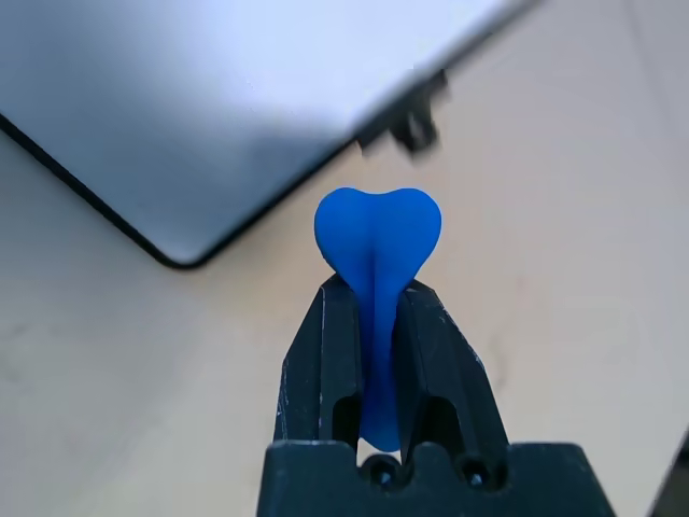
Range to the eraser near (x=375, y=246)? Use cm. 10.7 centimeters
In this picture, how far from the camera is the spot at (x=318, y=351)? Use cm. 8.9 centimeters
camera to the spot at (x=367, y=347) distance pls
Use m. 0.108 meters
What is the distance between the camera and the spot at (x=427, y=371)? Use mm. 84 millimeters
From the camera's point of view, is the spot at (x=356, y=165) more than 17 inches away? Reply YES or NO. NO
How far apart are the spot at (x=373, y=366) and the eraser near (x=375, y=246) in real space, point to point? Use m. 0.031 meters
